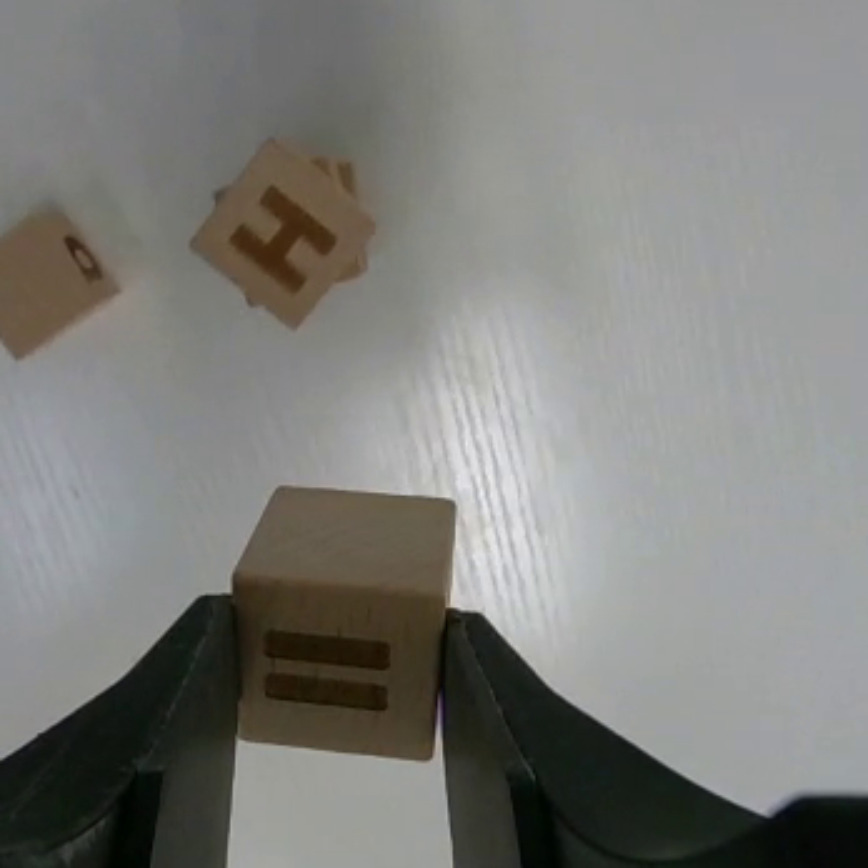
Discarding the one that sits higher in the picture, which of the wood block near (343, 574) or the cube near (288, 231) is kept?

The wood block

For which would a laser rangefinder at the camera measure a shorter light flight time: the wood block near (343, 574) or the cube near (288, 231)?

The wood block

